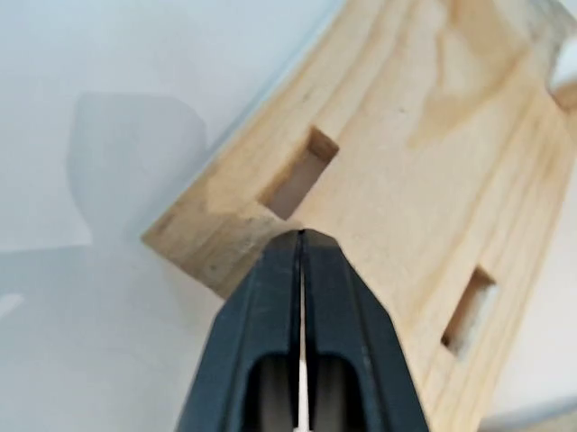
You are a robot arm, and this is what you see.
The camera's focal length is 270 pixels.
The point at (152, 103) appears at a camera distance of 106mm.
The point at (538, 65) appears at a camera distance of 160mm.
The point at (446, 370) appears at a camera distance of 112mm.
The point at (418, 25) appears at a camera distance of 133mm.
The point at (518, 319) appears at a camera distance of 129mm.
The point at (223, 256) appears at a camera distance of 93mm.
